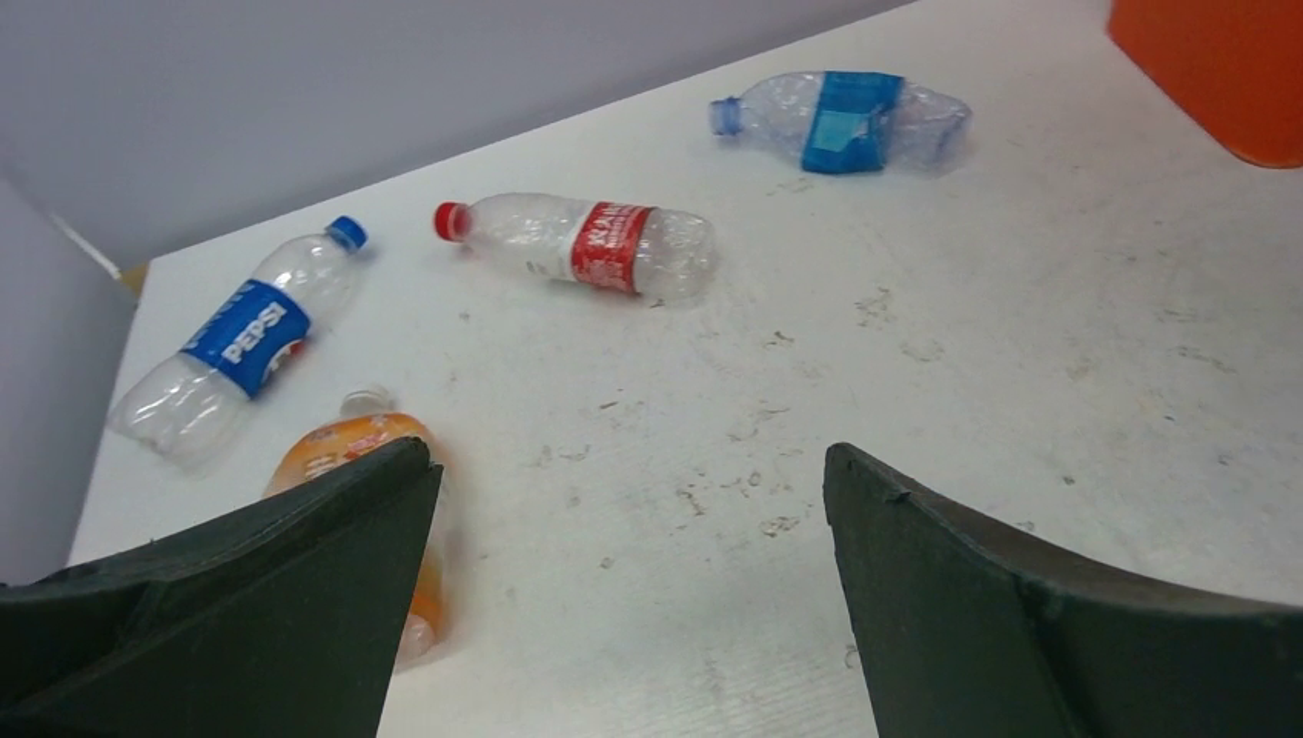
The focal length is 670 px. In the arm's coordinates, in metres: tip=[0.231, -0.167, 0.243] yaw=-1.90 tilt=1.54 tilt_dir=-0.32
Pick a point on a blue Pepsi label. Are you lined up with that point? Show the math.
Blue Pepsi label: pixel (251, 337)
Spot straight below the gripper: (716, 691)
Gap right in the image ≈ -0.328 m
Gap up in the image ≈ 0.239 m
Image right, in the arm's axes = (cos(yaw), sin(yaw)) = (cos(-1.90), sin(-1.90)) = (-0.323, -0.946)
Image up, in the arm's axes = (-sin(yaw), cos(yaw)) = (0.946, -0.323)
Move = gap right × image right + gap up × image up = -0.328 × (-0.323, -0.946) + 0.239 × (0.946, -0.323) = (0.332, 0.233) m
Target = tip + move = (0.231, -0.167) + (0.332, 0.233) = (0.563, 0.066) m
Length of the move = √(0.332² + 0.233²) = 0.406 m
Lined up (within 0.02 m)? 0.406 ≥ 0.02, so no
